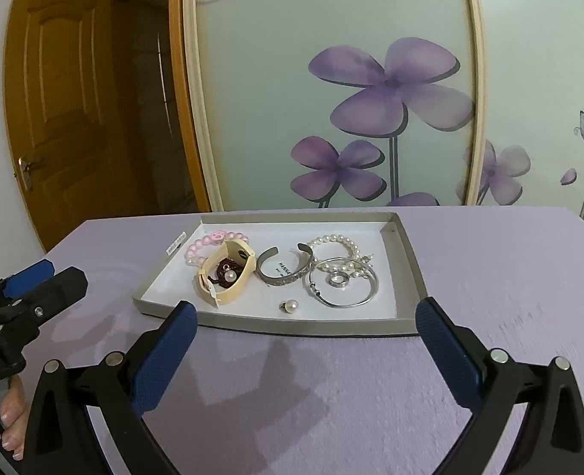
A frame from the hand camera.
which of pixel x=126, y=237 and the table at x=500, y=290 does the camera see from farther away Pixel x=126, y=237
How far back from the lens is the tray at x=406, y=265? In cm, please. ~27.1 centimeters
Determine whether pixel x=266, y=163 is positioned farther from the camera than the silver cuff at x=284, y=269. Yes
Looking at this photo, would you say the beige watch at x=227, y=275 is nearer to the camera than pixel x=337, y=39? Yes
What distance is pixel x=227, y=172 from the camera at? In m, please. ~0.772 meters
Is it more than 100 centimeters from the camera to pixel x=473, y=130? No
